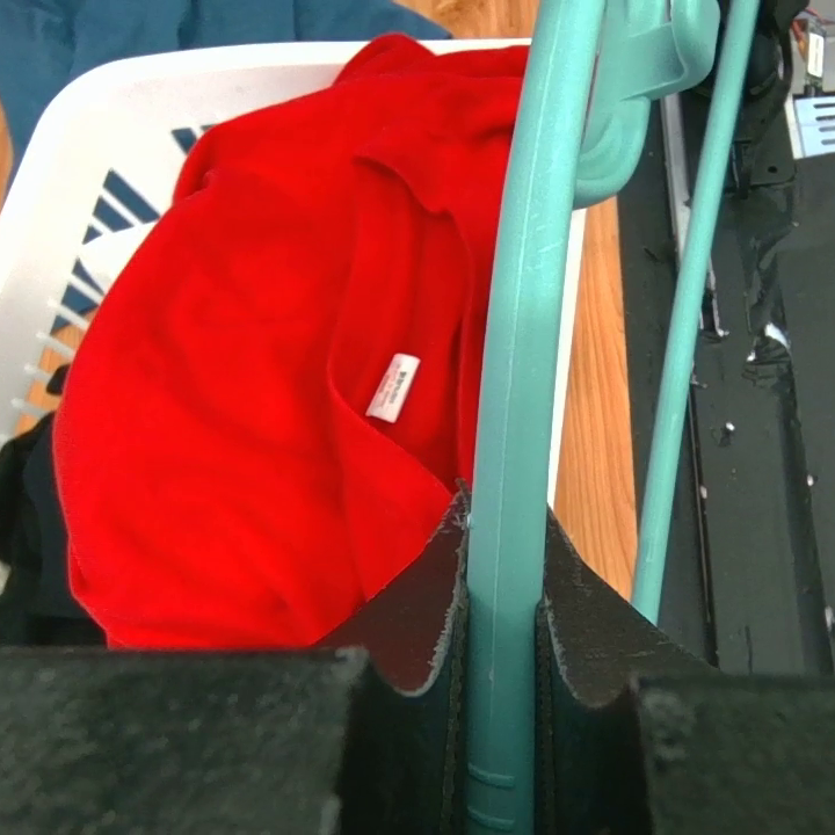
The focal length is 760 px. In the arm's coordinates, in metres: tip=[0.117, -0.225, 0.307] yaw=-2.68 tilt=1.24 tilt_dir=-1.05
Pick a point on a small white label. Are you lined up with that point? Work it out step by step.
Small white label: at (397, 380)
Going straight down, the gripper lands at: (596, 644)
Gap right in the picture ≈ -0.060 m
Gap up in the picture ≈ 0.079 m
Picture right, in the arm's axes = (cos(yaw), sin(yaw)) = (cos(-2.68), sin(-2.68)) = (-0.895, -0.445)
Picture up, in the arm's axes = (-sin(yaw), cos(yaw)) = (0.445, -0.895)
Move = gap right · picture right + gap up · picture up = -0.060 · (-0.895, -0.445) + 0.079 · (0.445, -0.895) = (0.089, -0.044) m
New position = tip + move = (0.117, -0.225) + (0.089, -0.044) = (0.206, -0.269) m
Length of the move = √(0.089² + (-0.044)²) = 0.099 m
Lined up (within 0.02 m)? 0.099 ≥ 0.02, so no
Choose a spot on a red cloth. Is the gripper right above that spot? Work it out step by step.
Red cloth: at (252, 500)
Going straight down, the gripper lands at: (596, 644)
Gap right in the picture ≈ -0.111 m
Gap up in the picture ≈ 0.034 m
Picture right, in the arm's axes = (cos(yaw), sin(yaw)) = (cos(-2.68), sin(-2.68)) = (-0.895, -0.445)
Picture up, in the arm's axes = (-sin(yaw), cos(yaw)) = (0.445, -0.895)
Move = gap right · picture right + gap up · picture up = -0.111 · (-0.895, -0.445) + 0.034 · (0.445, -0.895) = (0.114, 0.019) m
New position = tip + move = (0.117, -0.225) + (0.114, 0.019) = (0.231, -0.206) m
Length of the move = √(0.114² + 0.019²) = 0.116 m
Lined up (within 0.02 m)? 0.116 ≥ 0.02, so no
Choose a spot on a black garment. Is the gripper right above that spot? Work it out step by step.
Black garment: at (36, 616)
Going straight down, the gripper lands at: (596, 644)
Gap right in the picture ≈ -0.253 m
Gap up in the picture ≈ 0.002 m
Picture right, in the arm's axes = (cos(yaw), sin(yaw)) = (cos(-2.68), sin(-2.68)) = (-0.895, -0.445)
Picture up, in the arm's axes = (-sin(yaw), cos(yaw)) = (0.445, -0.895)
Move = gap right · picture right + gap up · picture up = -0.253 · (-0.895, -0.445) + 0.002 · (0.445, -0.895) = (0.227, 0.111) m
New position = tip + move = (0.117, -0.225) + (0.227, 0.111) = (0.344, -0.114) m
Length of the move = √(0.227² + 0.111²) = 0.253 m
Lined up (within 0.02 m)? 0.253 ≥ 0.02, so no
